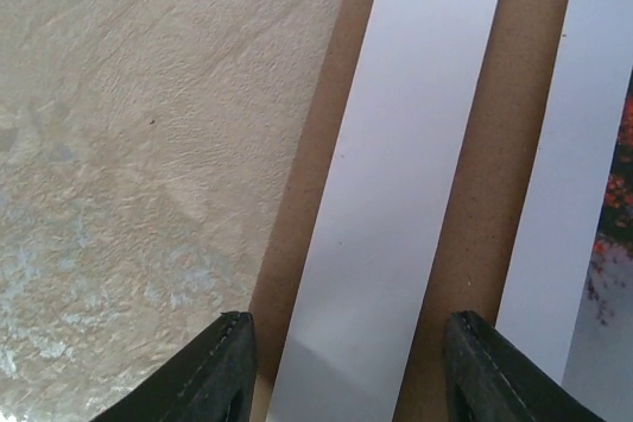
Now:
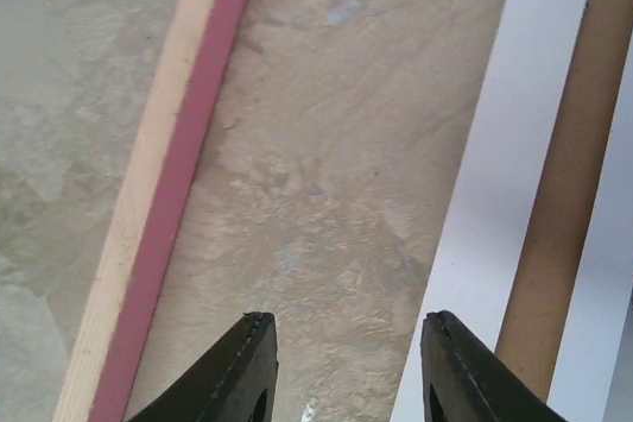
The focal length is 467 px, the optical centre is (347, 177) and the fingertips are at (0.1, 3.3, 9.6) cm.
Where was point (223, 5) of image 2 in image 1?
out of view
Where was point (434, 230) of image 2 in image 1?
[242, 203]
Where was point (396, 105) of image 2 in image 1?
[178, 13]
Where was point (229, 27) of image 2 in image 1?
out of view
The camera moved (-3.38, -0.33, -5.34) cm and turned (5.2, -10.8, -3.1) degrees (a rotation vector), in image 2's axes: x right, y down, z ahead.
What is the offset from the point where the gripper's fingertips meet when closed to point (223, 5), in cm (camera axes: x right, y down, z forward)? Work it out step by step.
Same point in image 1: out of view, so can't triangulate
Depth ≈ 17.5 cm
Right of the camera = (x - centre x) * depth / focal length = (223 - 347) * 17.5 / 467 = -4.6 cm
Down from the camera = (y - centre y) * depth / focal length = (5 - 177) * 17.5 / 467 = -6.4 cm
From the fingertips = (right, down, depth) - fingertips = (-4.6, -6.4, 17.5) - (0.1, 3.3, 9.6) = (-4.7, -9.7, 7.9) cm
Between the fingers? no
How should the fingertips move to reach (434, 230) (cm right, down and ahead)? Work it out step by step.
Same point in image 1: (242, 203)
Lens distortion: small
Without the rotation = (242, 203) rotated by (-5.2, 10.8, 3.1) degrees = (329, 242)
Shift in x = 329 - 434 = -105 px
Pixels from centre = 329 - 347 = -18 px
Depth = (focal length * move right - pixels from centre * move ahead) / shift = (467 * (-3.38) - (-18) * (-5.34)) / (-105) = (-1578.46 - 96.12) / (-105) = -1674.58 / (-105) = 15.9 cm
Right of the camera = (x - centre x) * depth / focal length = (434 - 347) * 15.9 / 467 = 3.0 cm
Down from the camera = (y - centre y) * depth / focal length = (230 - 177) * 15.9 / 467 = 1.8 cm
From the fingertips = (right, down, depth) - fingertips = (3.0, 1.8, 15.9) - (0.1, 3.3, 9.6) = (2.9, -1.5, 6.3) cm
Between the fingers? no
